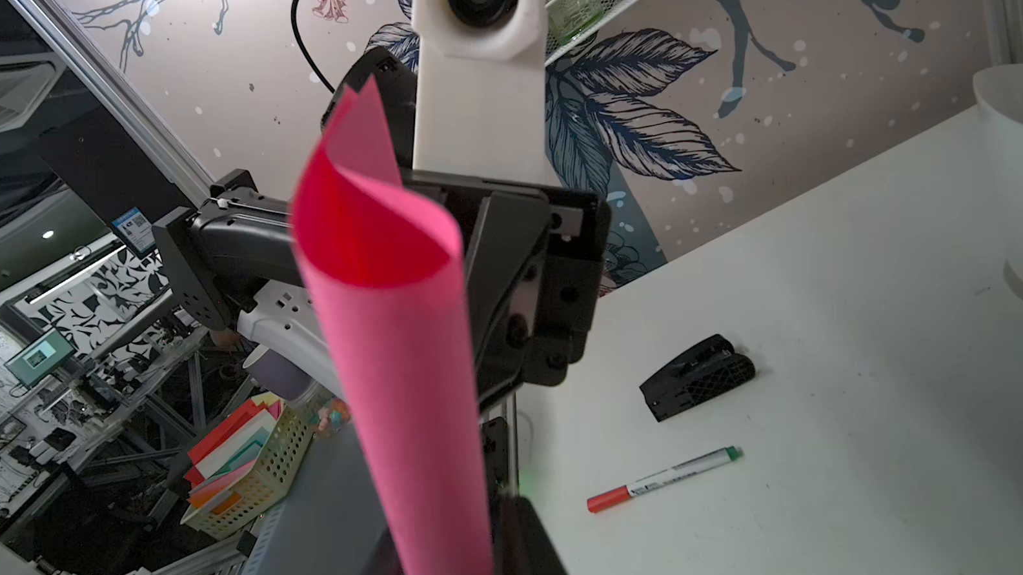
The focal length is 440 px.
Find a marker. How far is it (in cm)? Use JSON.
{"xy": [724, 455], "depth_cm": 38.4}
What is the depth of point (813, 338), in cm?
42.2
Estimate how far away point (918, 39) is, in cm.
55.3
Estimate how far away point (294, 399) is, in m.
0.825
